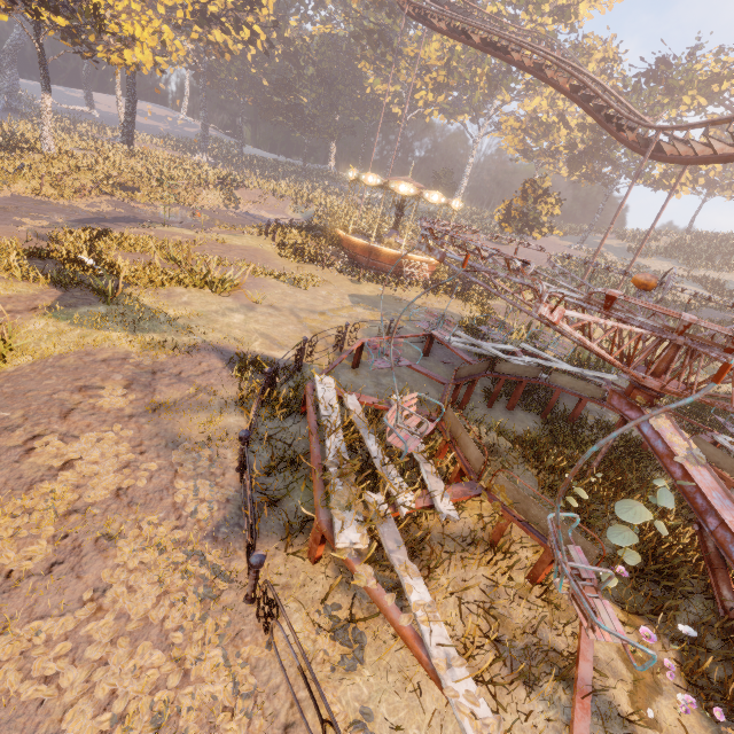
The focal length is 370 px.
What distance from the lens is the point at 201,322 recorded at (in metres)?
9.95

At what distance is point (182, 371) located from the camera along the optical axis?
7688mm

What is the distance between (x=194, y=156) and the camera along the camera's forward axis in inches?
2349

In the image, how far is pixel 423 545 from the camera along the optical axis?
4977mm

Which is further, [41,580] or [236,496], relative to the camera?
[236,496]

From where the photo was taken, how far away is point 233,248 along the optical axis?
723 inches

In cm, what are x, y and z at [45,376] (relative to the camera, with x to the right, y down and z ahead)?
(-576, 17, 657)

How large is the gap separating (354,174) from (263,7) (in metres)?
27.5

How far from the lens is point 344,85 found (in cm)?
5425

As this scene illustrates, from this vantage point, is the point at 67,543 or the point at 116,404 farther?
the point at 116,404

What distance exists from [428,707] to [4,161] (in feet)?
101

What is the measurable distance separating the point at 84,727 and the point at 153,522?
1918mm

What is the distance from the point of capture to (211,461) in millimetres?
5648

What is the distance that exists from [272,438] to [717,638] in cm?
704

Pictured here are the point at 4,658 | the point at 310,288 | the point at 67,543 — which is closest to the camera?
the point at 4,658

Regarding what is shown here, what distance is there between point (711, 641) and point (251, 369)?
8716 mm

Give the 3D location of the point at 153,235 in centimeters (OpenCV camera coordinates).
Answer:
(-975, -599, 1673)

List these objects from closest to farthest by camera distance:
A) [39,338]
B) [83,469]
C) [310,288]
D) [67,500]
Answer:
[67,500]
[83,469]
[39,338]
[310,288]

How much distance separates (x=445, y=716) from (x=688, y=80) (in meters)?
54.3

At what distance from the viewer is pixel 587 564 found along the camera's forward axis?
13.0ft

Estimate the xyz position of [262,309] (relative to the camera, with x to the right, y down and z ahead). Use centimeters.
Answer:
(-346, -191, 1209)

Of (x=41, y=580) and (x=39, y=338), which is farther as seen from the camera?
(x=39, y=338)

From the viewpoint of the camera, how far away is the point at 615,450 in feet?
30.9
